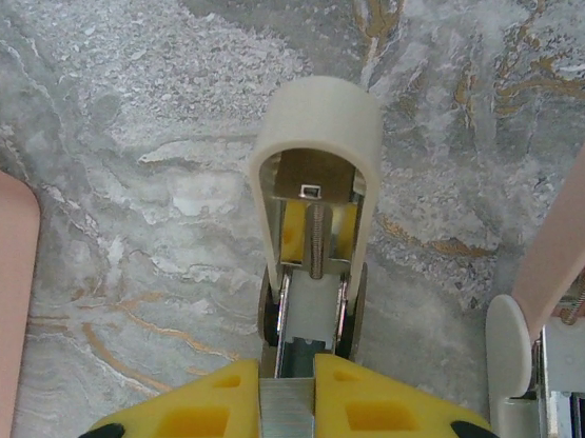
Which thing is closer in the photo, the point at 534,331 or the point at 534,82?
the point at 534,331

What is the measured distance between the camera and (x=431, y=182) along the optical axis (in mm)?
131

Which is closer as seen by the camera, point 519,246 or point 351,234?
point 351,234

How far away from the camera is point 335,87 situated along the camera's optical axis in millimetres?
67

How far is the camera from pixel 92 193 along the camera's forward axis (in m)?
0.144

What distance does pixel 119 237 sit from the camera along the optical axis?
0.462 feet

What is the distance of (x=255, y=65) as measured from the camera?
0.470 feet

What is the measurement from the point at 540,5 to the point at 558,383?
4.53 inches

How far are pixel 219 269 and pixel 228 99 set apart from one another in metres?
0.059

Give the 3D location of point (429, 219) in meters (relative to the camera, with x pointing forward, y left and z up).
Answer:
(0.129, -0.043, 0.000)

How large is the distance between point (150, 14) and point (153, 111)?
0.038 metres

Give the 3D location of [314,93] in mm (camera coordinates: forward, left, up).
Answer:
(66, -4, 20)

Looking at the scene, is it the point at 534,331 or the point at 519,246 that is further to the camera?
the point at 519,246

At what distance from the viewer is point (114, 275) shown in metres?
0.139

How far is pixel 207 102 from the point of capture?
0.144 metres

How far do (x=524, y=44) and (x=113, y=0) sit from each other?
5.75 inches

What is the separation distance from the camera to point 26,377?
0.138m

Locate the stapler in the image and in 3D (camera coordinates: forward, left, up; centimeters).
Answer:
[312, 234], at (9.0, -0.4, -0.3)
